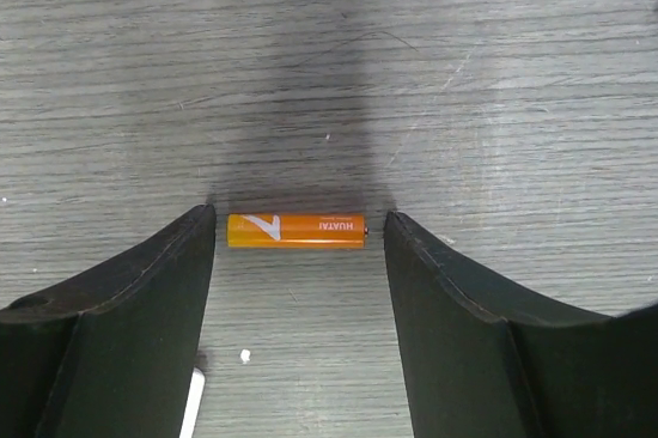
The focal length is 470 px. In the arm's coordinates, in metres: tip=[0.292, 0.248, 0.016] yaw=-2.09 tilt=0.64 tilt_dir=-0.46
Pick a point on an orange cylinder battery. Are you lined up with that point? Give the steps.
Orange cylinder battery: pixel (287, 231)
Where the gripper would land if lowered vertically: (298, 221)
Gap right in the image ≈ -0.003 m
Gap up in the image ≈ -0.001 m
Image right, in the arm's axes = (cos(yaw), sin(yaw)) = (cos(-2.09), sin(-2.09)) = (-0.496, -0.868)
Image up, in the arm's axes = (-sin(yaw), cos(yaw)) = (0.868, -0.496)
Move = gap right · image right + gap up · image up = -0.003 · (-0.496, -0.868) + (-0.001) · (0.868, -0.496) = (0.001, 0.003) m
Target = tip + move = (0.292, 0.248) + (0.001, 0.003) = (0.293, 0.251) m
Distance to move = √(0.001² + 0.003²) = 0.003 m
Lined up (within 0.02 m)? 0.003 < 0.02, so yes
